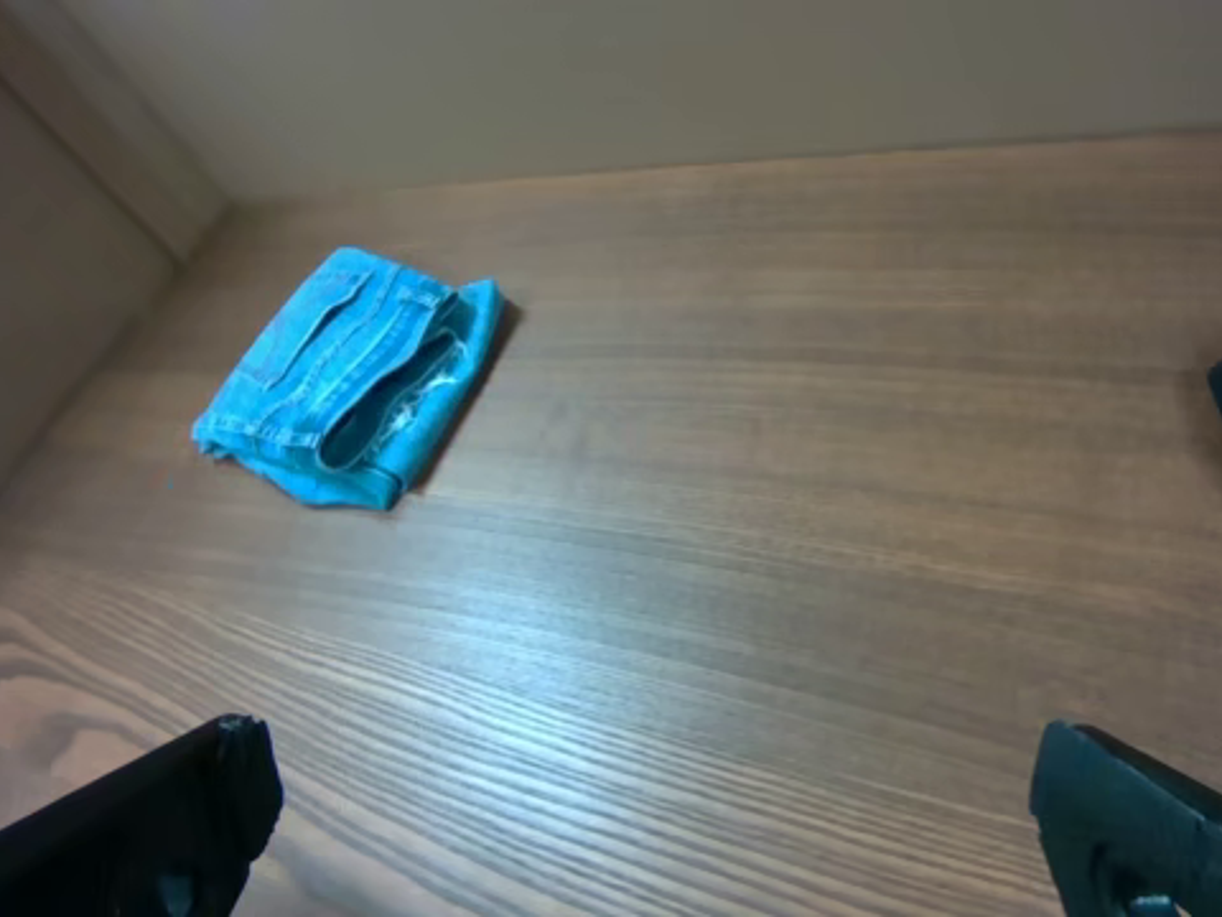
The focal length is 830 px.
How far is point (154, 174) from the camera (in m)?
0.961
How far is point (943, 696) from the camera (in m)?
0.432
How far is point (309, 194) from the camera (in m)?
0.979
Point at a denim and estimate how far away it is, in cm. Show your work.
Pixel: (337, 403)
Edges: (284, 491), (409, 269)
Span in the image = √((409 - 284)² + (491 - 269)²) = 255 px
Actual span ≈ 21.5 cm
Depth = focal length × actual span / span in the image = 830 × 21.5 / 255 = 70.0 cm
